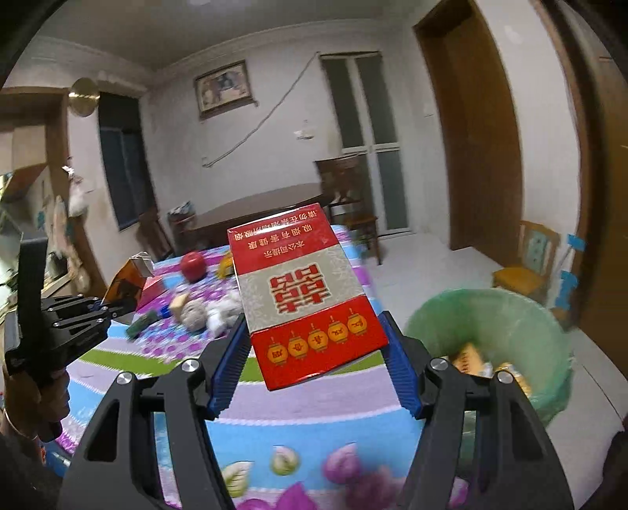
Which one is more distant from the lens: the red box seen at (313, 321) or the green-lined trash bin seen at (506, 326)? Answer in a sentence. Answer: From the camera's viewpoint, the farther of the red box seen at (313, 321) and the green-lined trash bin seen at (506, 326) is the green-lined trash bin.
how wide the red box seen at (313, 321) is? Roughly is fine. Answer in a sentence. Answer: Side to side, the width of the red box seen at (313, 321) is about 6 cm.
